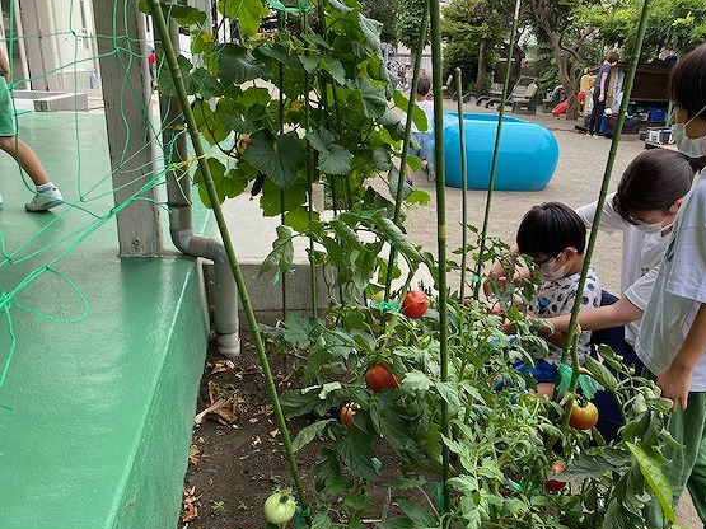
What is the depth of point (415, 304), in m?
1.561
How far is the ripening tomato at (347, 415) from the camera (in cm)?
153.2
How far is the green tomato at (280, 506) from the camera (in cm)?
122.9
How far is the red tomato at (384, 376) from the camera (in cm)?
129.9
